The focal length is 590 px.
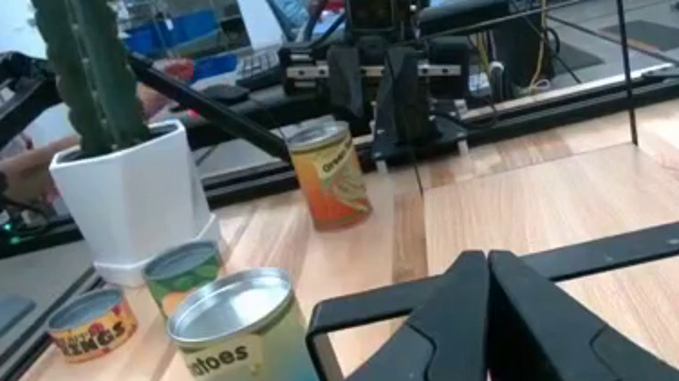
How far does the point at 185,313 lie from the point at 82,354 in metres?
0.301

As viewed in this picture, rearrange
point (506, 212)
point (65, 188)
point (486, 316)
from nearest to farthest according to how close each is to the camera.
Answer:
1. point (486, 316)
2. point (506, 212)
3. point (65, 188)

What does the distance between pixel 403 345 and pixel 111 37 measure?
0.633 metres

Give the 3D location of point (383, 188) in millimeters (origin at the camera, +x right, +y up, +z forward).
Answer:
(56, 2, 704)

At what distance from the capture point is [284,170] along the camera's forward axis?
2.825ft

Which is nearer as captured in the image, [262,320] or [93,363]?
[262,320]

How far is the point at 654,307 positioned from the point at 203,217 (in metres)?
0.509

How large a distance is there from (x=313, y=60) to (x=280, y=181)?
0.893ft

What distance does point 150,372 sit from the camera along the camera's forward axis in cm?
50.6

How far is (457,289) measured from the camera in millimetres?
85

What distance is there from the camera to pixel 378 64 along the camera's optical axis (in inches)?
22.65

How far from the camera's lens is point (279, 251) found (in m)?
0.621

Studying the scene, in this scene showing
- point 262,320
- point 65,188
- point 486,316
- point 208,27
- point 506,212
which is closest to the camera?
point 486,316

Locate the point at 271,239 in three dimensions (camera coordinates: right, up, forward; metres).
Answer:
(-0.071, -0.053, 0.661)

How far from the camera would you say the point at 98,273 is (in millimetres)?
732

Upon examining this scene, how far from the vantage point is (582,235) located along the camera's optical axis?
46.4 centimetres

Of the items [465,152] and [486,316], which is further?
[465,152]

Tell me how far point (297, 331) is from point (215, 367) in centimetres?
4.3

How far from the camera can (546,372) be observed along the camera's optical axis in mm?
64

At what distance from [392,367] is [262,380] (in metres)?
0.261

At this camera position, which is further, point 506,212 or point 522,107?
point 522,107

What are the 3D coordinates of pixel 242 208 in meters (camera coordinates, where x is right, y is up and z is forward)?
(-0.122, -0.023, 0.796)

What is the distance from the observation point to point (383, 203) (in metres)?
0.660
